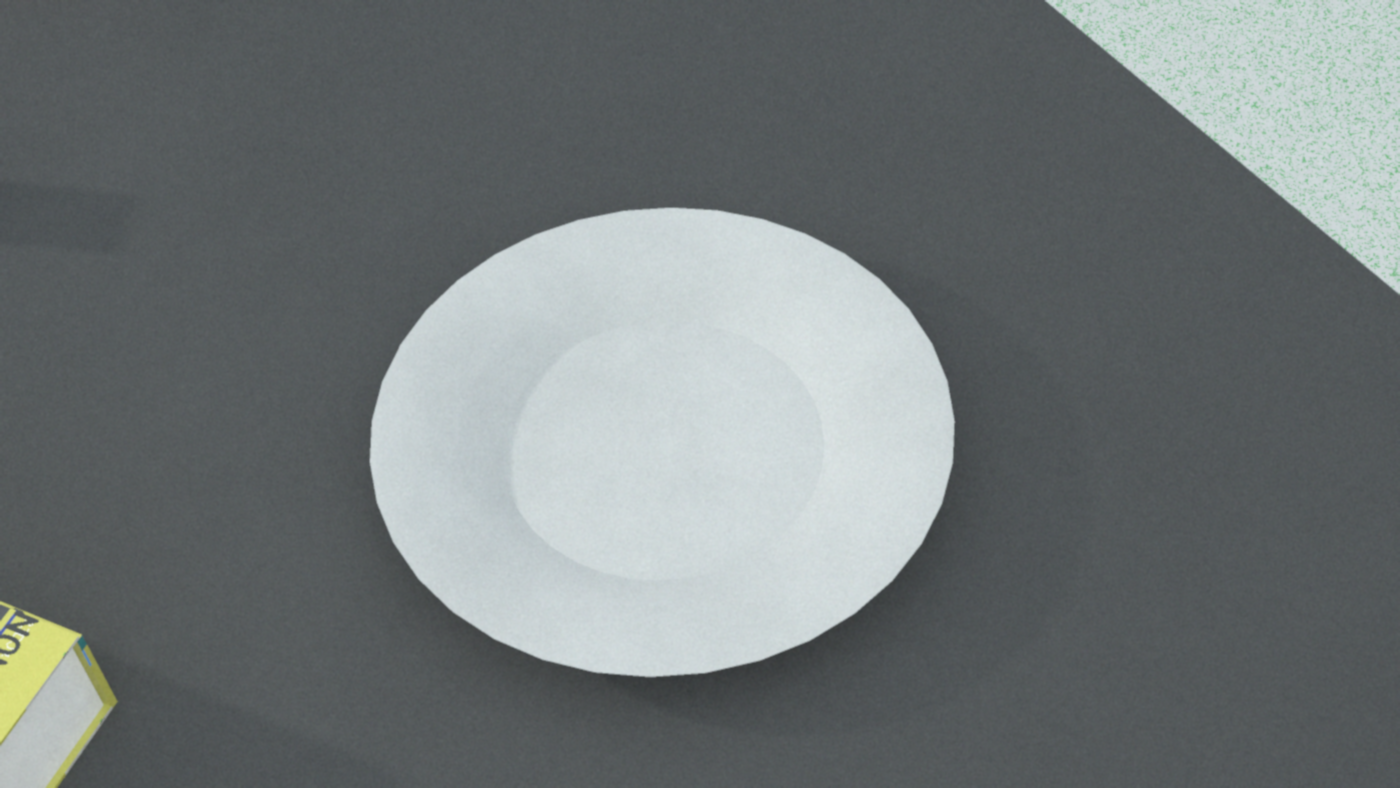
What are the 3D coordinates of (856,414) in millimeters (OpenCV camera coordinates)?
(41, 5, 523)

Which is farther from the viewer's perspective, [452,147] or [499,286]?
[452,147]

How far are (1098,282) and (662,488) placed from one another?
0.141m

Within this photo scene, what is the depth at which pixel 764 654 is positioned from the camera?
47.3 cm

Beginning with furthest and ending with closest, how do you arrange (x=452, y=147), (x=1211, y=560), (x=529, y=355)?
(x=452, y=147)
(x=529, y=355)
(x=1211, y=560)

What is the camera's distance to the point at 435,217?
22.95 inches

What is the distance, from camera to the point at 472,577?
0.491 metres

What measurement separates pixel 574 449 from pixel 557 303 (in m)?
0.046

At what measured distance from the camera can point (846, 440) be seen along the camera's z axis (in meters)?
0.520

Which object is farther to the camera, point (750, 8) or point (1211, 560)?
point (750, 8)

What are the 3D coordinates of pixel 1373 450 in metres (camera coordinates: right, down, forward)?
(0.176, 0.015, 0.521)

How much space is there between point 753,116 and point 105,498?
8.69 inches

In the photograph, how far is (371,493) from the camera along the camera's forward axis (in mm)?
523

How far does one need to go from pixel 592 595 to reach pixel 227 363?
0.134 m

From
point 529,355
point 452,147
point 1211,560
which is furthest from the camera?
point 452,147

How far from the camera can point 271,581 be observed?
19.95 inches

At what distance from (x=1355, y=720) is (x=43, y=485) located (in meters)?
0.338

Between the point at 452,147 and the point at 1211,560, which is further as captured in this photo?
the point at 452,147

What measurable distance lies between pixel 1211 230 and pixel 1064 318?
2.18 inches

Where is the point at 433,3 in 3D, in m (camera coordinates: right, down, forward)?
(-0.086, -0.126, 0.641)

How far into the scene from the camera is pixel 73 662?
466mm

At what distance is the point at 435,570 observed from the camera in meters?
0.491

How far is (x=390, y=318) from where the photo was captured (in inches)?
22.03
